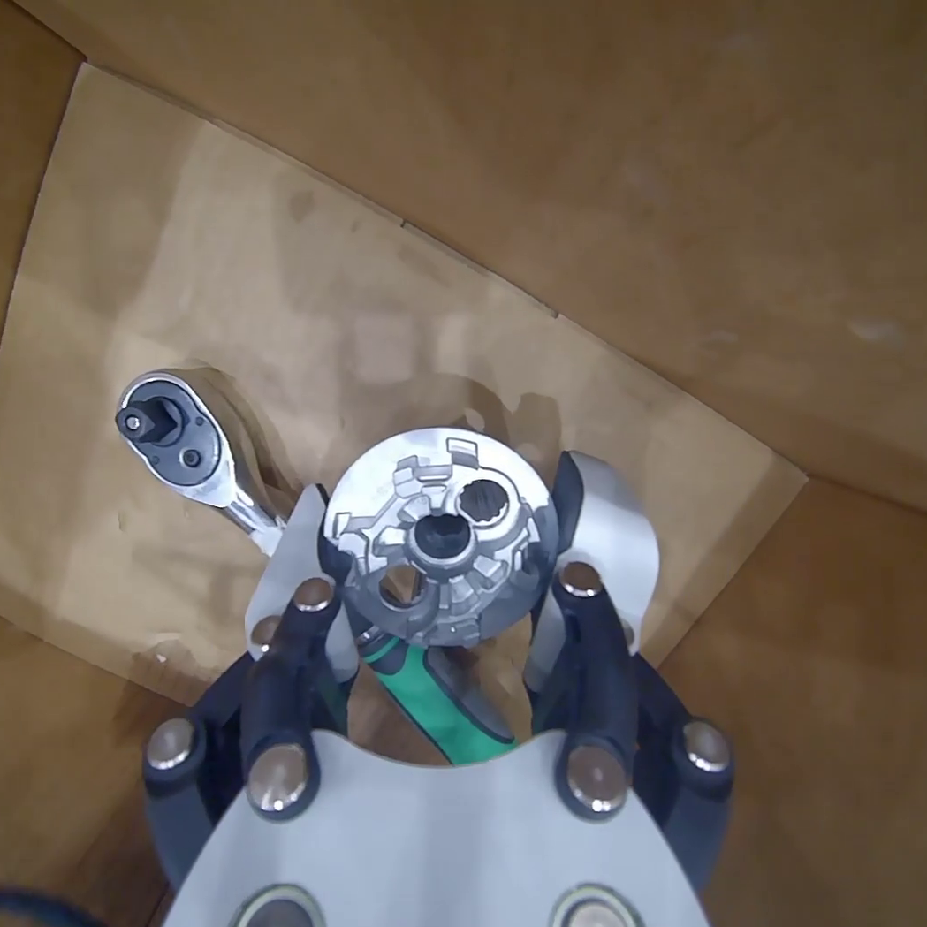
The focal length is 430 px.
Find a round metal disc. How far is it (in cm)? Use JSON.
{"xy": [473, 468], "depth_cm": 9.9}
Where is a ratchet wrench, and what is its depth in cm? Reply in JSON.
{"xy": [169, 436], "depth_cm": 13.1}
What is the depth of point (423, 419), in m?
0.152
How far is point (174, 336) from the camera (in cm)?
14.2
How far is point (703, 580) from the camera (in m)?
0.168
